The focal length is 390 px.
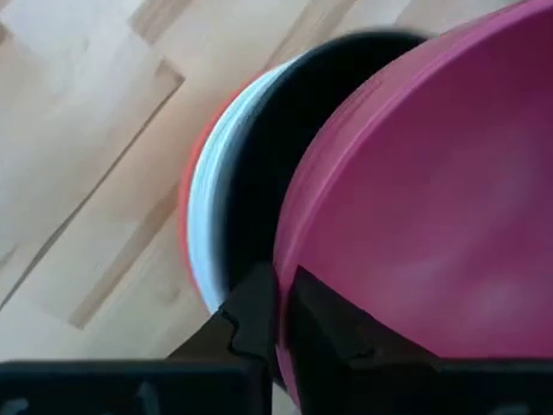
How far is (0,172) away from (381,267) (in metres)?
0.187

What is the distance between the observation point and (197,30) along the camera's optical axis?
0.726ft

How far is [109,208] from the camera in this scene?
213 millimetres

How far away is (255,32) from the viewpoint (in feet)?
0.784

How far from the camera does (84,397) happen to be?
34 millimetres

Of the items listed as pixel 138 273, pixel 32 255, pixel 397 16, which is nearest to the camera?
pixel 32 255

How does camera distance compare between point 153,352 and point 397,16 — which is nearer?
point 153,352

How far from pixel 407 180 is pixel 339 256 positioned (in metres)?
0.033

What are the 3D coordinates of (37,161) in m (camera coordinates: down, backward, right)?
(-0.024, -0.192, -0.126)

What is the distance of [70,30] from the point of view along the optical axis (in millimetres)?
190

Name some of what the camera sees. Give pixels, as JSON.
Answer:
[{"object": "white bowl", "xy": [216, 197]}]

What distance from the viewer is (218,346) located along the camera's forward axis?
0.061 m

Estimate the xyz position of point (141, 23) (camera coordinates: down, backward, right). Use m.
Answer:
(-0.101, -0.206, -0.075)

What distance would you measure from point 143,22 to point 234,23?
5.4 cm

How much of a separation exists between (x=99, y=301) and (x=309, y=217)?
0.587 ft

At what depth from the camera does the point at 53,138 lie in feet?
0.636

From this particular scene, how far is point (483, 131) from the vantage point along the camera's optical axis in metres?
0.127

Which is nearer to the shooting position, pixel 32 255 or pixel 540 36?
pixel 540 36
